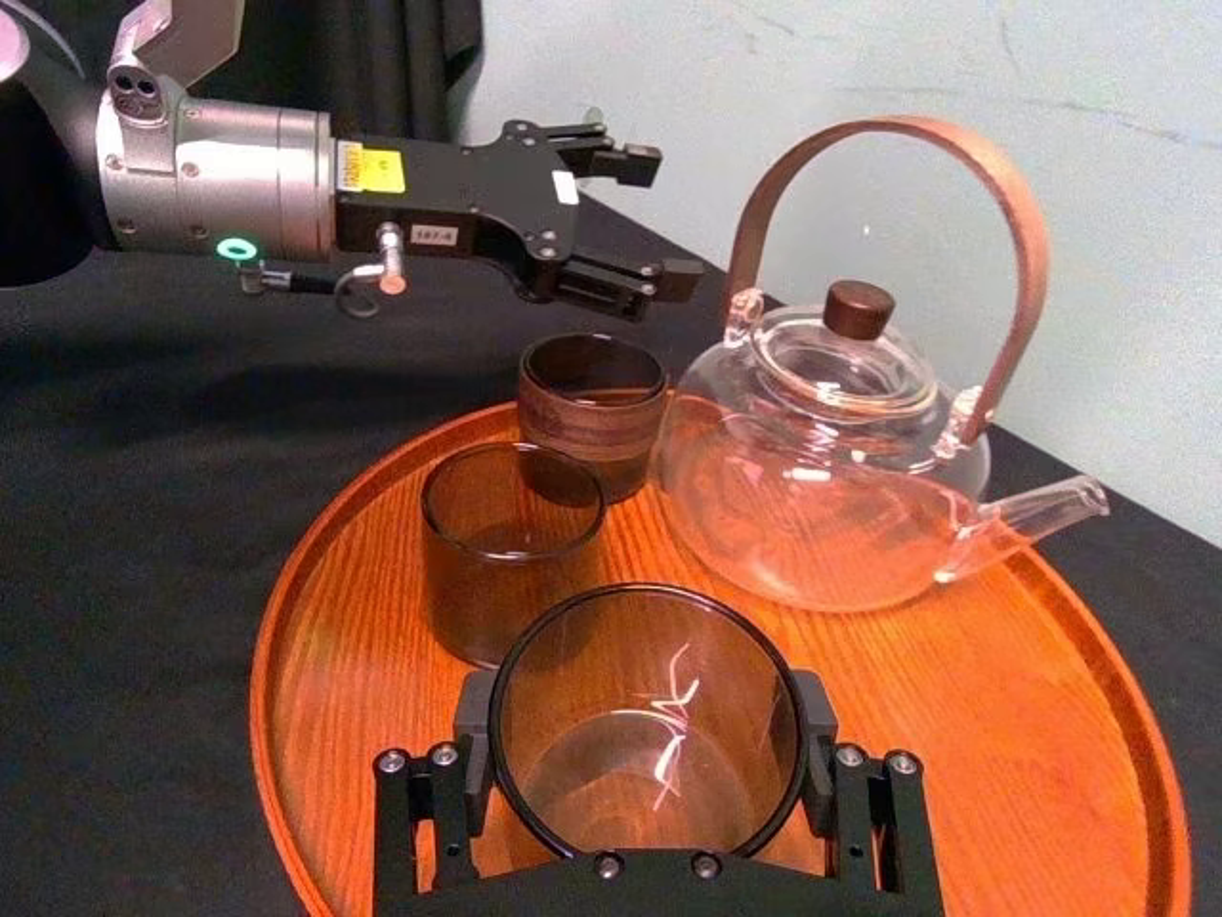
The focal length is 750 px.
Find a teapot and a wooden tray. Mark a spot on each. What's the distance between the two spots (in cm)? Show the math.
Teapot: at (821, 469), depth ≈ 29.5 cm
Wooden tray: at (995, 677), depth ≈ 30.4 cm
Gap in the image plane ≈ 11.2 cm
Depth gap = 30.4 - 29.5 = 0.9 cm
Total distance = sqrt(gap in the image plane^2 + depth gap^2) = sqrt(11.2^2 + 0.9^2) = 11.2 cm
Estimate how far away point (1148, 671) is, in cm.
31.8
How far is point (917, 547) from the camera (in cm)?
30.1
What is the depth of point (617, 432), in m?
0.342
